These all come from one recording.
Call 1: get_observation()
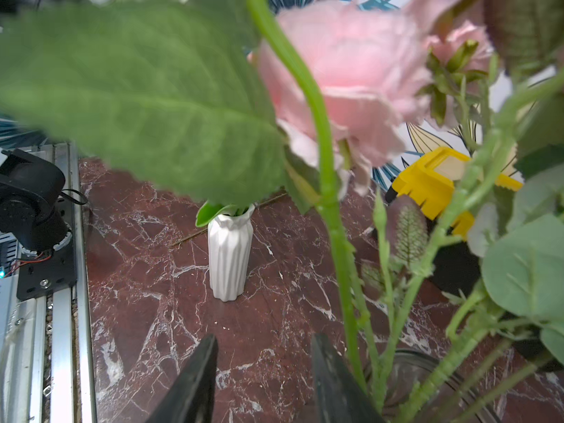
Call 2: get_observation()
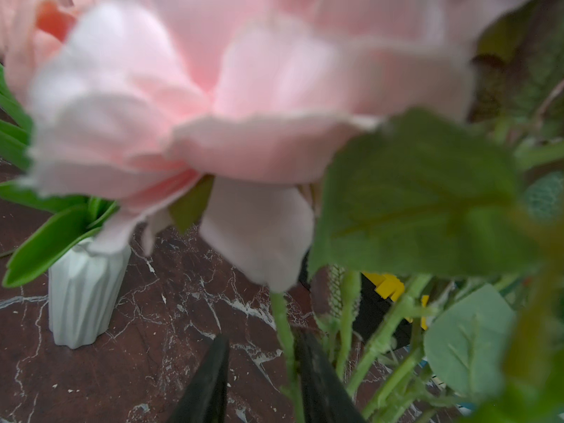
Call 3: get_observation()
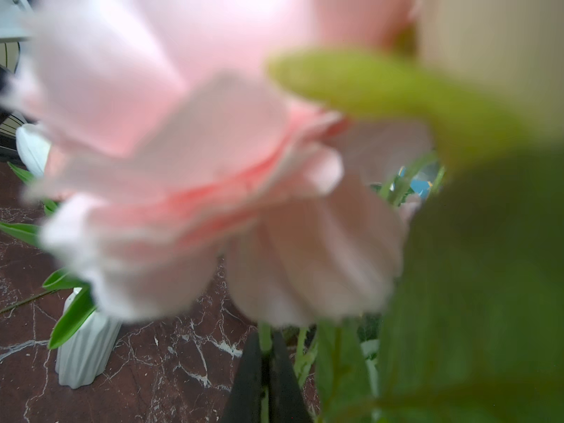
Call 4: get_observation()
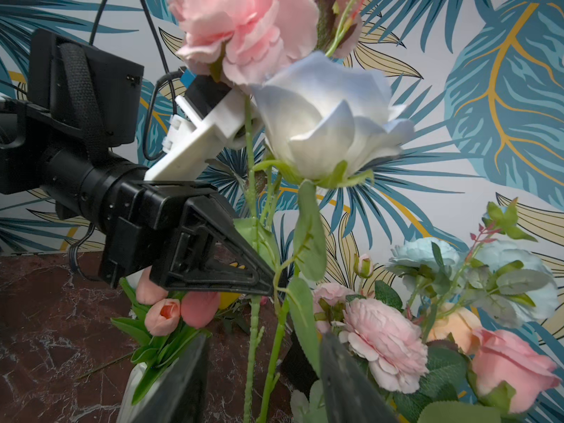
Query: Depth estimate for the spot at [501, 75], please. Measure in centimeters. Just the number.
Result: 54.4
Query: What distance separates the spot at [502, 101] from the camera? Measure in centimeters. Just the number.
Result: 54.2
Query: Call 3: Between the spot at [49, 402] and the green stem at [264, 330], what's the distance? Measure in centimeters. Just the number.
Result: 38.7
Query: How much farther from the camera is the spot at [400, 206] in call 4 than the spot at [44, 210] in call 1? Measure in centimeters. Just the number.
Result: 34.3
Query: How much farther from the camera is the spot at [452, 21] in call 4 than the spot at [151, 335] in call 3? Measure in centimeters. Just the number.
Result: 20.4
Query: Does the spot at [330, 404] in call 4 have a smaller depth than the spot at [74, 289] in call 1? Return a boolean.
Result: True
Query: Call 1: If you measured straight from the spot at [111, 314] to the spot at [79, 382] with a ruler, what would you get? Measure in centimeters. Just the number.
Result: 8.1
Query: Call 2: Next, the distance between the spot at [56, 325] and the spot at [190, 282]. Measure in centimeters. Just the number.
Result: 18.0
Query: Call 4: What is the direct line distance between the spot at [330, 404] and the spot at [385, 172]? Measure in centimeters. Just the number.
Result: 68.1
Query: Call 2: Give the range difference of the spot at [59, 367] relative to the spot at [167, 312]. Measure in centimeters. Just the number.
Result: -9.9
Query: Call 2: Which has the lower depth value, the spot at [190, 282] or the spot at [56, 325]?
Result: spot at [56, 325]
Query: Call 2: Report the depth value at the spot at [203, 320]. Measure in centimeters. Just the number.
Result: 36.2
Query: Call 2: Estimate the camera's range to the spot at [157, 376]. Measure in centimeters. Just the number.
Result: 28.5
